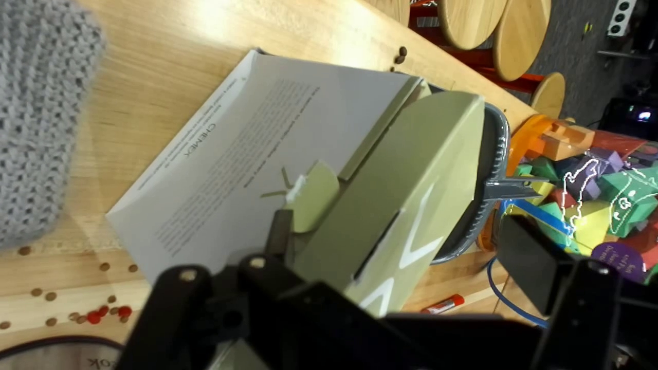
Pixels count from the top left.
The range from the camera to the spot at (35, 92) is 17.9 cm.
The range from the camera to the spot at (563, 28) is 322.4 cm.
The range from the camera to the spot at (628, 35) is 427.8 cm.
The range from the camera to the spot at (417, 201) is 15.6 cm.
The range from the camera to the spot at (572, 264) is 12.4 cm.
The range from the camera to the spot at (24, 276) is 23.3 cm.
